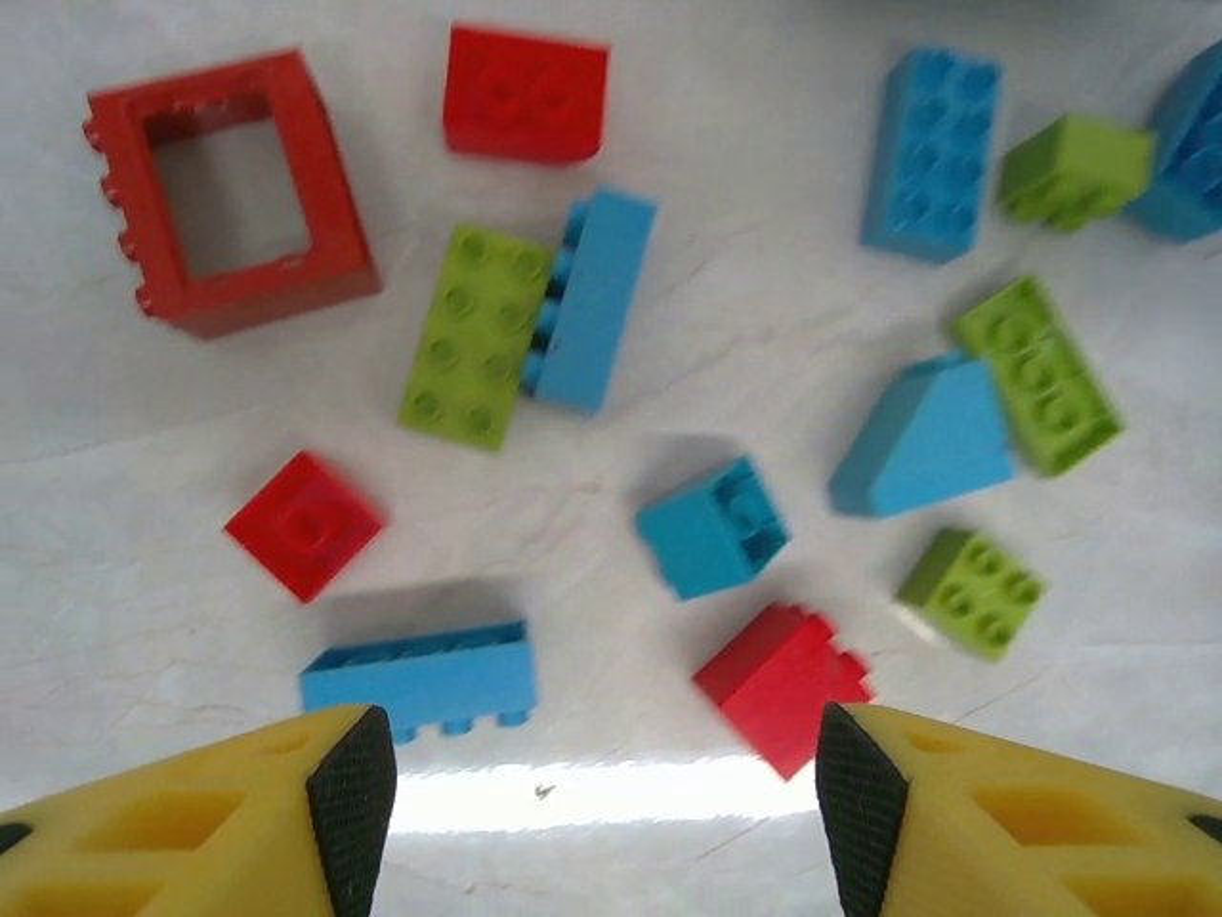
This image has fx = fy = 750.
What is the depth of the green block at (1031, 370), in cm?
25.8
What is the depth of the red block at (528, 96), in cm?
22.0
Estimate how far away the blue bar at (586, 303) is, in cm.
21.8
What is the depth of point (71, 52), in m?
0.228
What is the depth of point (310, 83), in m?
0.207
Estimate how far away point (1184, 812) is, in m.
0.062
